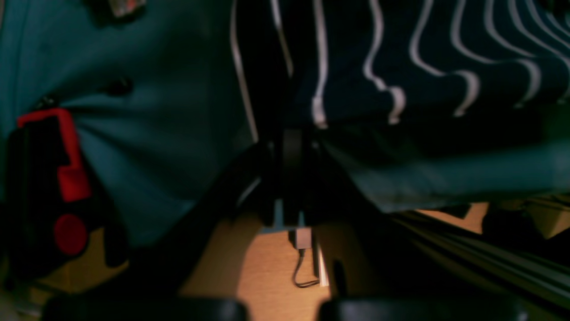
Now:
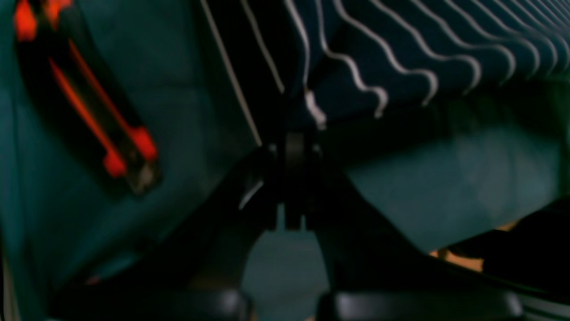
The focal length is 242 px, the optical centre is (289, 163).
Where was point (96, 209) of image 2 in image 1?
[78, 39]
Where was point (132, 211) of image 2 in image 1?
[113, 49]
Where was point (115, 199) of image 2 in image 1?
[98, 33]
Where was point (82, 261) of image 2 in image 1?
[58, 88]
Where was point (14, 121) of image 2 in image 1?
out of view
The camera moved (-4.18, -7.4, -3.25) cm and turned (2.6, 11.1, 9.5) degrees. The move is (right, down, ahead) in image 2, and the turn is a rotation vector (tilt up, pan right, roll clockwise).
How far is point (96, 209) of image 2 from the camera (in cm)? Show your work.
Same point in image 1: (78, 39)
Lens distortion: small
With the camera's turn undone = (78, 39) rotated by (-2.6, -11.1, -9.5) degrees = (-39, 74)
Shift in x = -39 - 96 = -135 px
Pixels from centre = -39 - 289 = -328 px
Depth = (focal length · move right - pixels from centre · move ahead) / shift = (242 · (-4.18) - (-328) · (-3.25)) / (-135) = (-1011.56 - 1066) / (-135) = -2077.56 / (-135) = 15.4 cm
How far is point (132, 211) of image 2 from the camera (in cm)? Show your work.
Same point in image 1: (113, 49)
Lens distortion: small
With the camera's turn undone = (113, 49) rotated by (-2.6, -11.1, -9.5) degrees = (13, 81)
Shift in y = 81 - 211 = -130 px
Pixels from centre = 81 - 163 = -82 px
Depth = (focal length · move down - pixels from centre · move ahead) / shift = (242 · (-7.4) - (-82) · (-3.25)) / (-130) = (-1790.8 - 266.5) / (-130) = -2057.3 / (-130) = 15.8 cm
